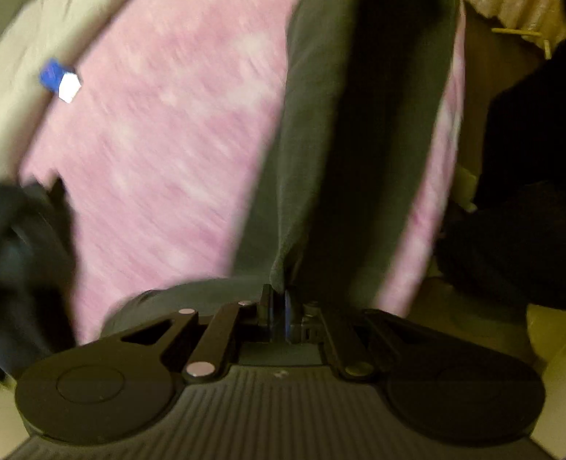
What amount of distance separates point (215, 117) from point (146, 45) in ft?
1.100

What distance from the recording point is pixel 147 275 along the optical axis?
0.337m

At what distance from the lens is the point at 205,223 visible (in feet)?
1.083

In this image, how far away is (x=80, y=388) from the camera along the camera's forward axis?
43 mm

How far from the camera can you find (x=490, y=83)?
0.786 metres

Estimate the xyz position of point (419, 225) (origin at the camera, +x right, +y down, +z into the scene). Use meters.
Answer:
(0.149, -0.005, 0.271)

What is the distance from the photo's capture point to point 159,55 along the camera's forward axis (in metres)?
0.426

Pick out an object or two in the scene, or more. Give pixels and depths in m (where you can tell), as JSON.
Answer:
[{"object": "dark grey garment", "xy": [304, 157]}, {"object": "pink bedspread", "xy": [169, 168], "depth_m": 0.360}]

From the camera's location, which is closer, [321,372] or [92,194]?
[321,372]

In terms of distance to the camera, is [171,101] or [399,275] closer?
[399,275]

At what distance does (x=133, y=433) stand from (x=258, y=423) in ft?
0.085

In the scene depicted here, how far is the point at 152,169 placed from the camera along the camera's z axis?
0.369 meters

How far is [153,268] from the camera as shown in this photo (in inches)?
13.23

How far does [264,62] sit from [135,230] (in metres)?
0.317

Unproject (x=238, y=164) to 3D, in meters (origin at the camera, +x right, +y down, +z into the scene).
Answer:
(-0.056, -0.082, 0.335)

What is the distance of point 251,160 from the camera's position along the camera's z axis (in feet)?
1.089

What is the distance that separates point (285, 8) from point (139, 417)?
0.554m

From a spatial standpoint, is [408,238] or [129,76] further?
[129,76]
